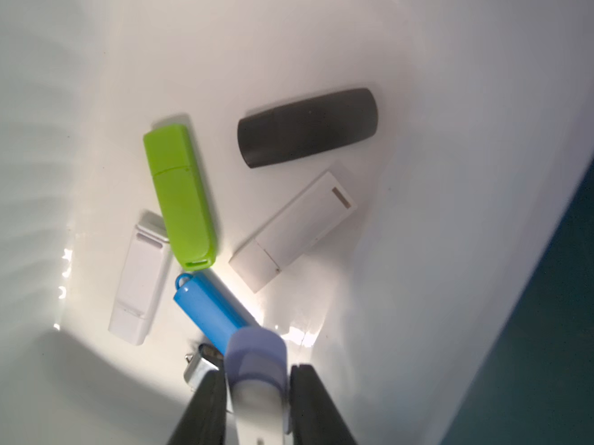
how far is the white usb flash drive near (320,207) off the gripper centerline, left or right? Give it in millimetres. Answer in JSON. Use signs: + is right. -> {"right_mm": 27}
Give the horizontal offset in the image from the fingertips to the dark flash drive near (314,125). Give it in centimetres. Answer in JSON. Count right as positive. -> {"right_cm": 2.2}
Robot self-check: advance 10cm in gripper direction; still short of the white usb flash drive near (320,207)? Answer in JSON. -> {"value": false}
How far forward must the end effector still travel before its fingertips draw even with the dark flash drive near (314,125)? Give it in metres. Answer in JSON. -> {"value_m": 0.052}
